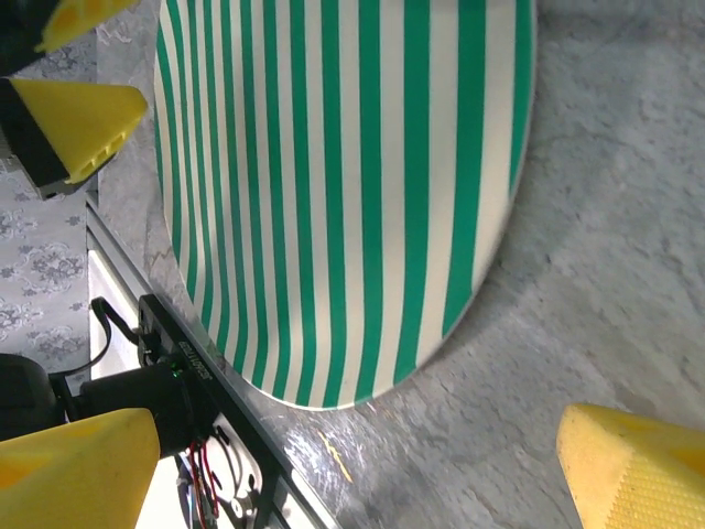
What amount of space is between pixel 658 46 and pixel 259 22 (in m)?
0.154

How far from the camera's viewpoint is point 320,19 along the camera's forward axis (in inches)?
6.19

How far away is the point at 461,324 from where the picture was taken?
0.134 meters

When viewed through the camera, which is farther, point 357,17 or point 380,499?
point 380,499

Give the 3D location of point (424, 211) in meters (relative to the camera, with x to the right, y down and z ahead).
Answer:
(0.022, -0.017, 0.133)

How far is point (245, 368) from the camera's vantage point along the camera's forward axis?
8.89 inches

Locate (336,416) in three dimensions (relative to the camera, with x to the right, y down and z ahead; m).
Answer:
(-0.008, 0.066, 0.187)

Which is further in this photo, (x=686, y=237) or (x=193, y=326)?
(x=193, y=326)

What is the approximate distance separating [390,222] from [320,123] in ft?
0.167

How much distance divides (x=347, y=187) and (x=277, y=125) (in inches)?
2.05

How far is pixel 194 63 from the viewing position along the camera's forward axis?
0.237 m

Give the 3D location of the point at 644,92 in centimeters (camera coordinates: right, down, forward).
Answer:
(6.3, -3.7, 9.2)

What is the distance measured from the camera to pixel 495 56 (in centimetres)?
11.1

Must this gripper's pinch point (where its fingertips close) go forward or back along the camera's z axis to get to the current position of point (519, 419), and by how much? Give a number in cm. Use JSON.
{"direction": "forward", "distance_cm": 2.9}

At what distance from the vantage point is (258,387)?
215mm

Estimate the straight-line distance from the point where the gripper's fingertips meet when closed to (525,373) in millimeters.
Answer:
54

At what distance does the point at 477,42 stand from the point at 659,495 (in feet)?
0.352

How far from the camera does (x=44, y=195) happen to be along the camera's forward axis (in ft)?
0.739

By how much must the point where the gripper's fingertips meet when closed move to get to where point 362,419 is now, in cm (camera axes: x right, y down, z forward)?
(0.3, 2.7, 8.1)

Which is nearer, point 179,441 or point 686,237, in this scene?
point 686,237

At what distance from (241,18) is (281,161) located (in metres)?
0.072

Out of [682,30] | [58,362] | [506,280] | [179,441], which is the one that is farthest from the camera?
[58,362]

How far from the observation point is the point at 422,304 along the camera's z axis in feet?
0.449

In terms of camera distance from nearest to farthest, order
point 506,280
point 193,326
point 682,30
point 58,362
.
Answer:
point 682,30 → point 506,280 → point 193,326 → point 58,362

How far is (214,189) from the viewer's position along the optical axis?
236 mm

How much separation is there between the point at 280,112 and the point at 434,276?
10.1 centimetres

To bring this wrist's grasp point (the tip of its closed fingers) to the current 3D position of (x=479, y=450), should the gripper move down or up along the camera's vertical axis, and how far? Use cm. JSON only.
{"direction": "down", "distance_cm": 2.3}
